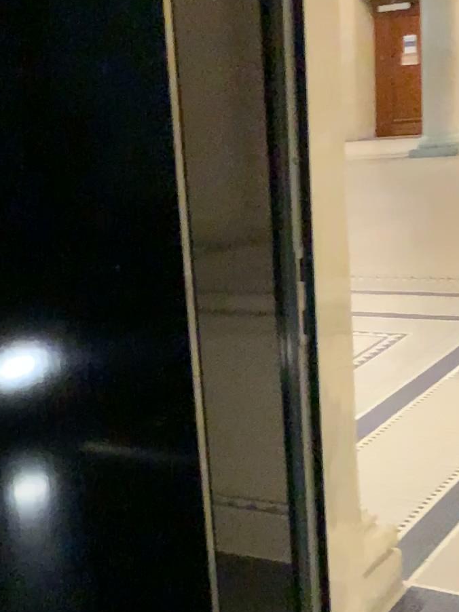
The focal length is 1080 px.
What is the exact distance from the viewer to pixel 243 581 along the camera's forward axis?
1900 mm

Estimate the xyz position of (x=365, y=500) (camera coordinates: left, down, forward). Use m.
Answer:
(-0.46, 0.65, 3.64)

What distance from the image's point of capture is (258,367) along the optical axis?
1.91m

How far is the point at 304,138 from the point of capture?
2.08 metres

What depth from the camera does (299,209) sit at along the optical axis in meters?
1.99

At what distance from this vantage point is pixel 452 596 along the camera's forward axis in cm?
298

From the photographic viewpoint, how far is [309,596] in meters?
2.14

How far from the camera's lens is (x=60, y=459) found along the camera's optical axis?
77.1 inches

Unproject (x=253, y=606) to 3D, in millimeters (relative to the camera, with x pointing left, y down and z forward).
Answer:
(-44, 540, 1918)

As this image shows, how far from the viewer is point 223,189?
5.91ft

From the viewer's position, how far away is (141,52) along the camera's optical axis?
5.46 feet
